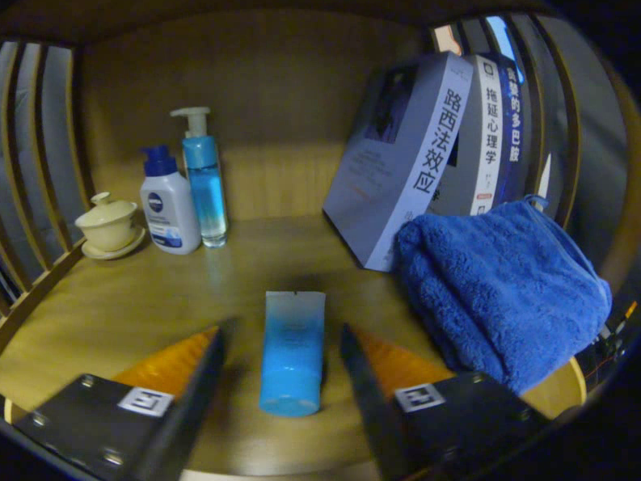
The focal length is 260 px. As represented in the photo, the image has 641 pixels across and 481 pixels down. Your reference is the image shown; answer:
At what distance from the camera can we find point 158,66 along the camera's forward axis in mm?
217

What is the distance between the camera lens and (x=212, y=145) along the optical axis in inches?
9.36

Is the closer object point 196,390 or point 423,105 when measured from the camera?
point 196,390

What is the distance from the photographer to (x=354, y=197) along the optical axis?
0.959 ft

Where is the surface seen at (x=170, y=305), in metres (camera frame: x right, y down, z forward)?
(-0.124, 0.065, 0.191)

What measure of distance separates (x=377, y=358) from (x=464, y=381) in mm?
45

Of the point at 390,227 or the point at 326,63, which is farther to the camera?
the point at 326,63

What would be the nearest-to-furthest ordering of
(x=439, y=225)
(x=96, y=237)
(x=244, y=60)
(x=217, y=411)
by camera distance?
(x=217, y=411)
(x=439, y=225)
(x=96, y=237)
(x=244, y=60)

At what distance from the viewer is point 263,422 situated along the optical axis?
0.359ft

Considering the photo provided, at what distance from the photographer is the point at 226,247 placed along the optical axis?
0.289 metres

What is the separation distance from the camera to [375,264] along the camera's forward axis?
0.243 m

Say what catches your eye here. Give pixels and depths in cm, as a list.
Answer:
- wooden countertop (149,304): 18.9 cm
- blue tube (291,353): 12.3 cm
- folded blue towel (501,295): 12.2 cm
- white-and-blue bottle (168,210): 23.7 cm
- pump bottle (203,178): 25.0 cm
- saucer (115,253): 23.7 cm

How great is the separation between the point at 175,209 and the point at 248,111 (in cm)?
16.9

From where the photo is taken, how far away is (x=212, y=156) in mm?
242

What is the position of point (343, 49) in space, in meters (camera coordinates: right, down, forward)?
(0.042, -0.292, 0.267)

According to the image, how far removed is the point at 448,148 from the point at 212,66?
29.1 centimetres

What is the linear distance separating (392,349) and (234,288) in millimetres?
156

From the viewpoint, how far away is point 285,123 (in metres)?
0.307
